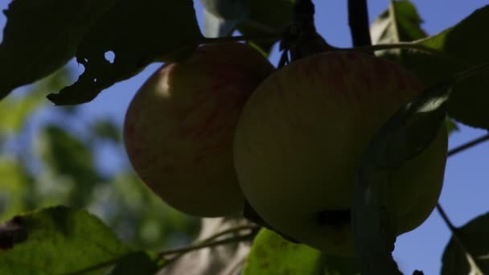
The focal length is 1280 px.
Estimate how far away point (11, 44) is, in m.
0.482
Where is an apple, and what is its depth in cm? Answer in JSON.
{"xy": [328, 147], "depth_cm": 42.7}
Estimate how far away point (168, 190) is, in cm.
48.3
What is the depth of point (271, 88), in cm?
44.6
